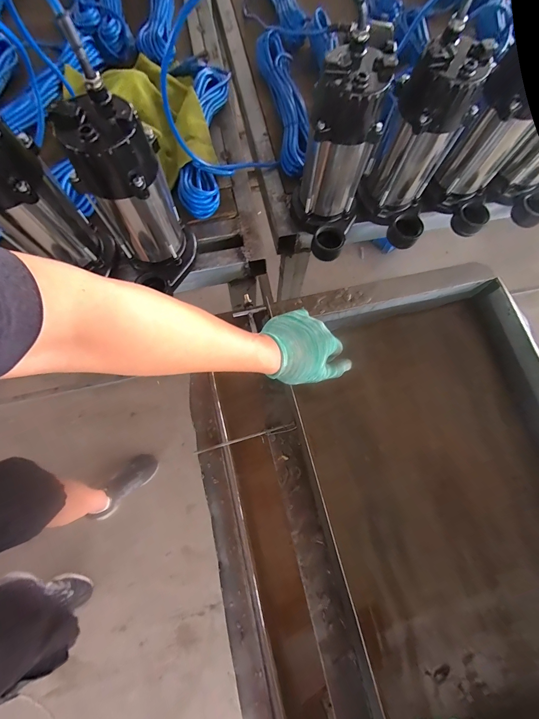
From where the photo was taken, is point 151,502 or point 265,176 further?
point 151,502

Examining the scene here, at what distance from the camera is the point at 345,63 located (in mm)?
349

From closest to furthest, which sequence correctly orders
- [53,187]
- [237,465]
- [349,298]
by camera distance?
[53,187] → [349,298] → [237,465]

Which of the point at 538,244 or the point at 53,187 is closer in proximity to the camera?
the point at 53,187

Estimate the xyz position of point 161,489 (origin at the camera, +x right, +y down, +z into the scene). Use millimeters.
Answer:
(-429, 514, 1173)

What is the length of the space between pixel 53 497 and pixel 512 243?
7.332 ft

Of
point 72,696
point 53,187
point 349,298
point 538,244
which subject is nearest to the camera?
point 53,187

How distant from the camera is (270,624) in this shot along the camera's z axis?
0.490 m

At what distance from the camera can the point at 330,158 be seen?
0.439 meters

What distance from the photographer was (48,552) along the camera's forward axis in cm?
105.9

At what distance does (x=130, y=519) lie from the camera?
1.143 metres

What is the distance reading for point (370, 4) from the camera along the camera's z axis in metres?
0.705

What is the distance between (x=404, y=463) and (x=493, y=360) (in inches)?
9.83

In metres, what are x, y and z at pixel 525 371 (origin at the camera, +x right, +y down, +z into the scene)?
(0.448, 0.021, 0.518)

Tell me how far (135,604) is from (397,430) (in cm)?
115.0

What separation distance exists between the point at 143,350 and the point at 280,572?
464 mm

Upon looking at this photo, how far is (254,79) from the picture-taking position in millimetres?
666

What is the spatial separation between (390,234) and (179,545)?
1.245 meters

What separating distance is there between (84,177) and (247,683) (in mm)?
637

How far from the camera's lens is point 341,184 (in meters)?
0.495

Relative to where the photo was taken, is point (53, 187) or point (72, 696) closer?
point (53, 187)

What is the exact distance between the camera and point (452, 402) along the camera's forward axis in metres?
0.551

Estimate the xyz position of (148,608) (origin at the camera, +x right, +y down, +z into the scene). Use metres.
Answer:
(-0.436, 0.894, 1.064)
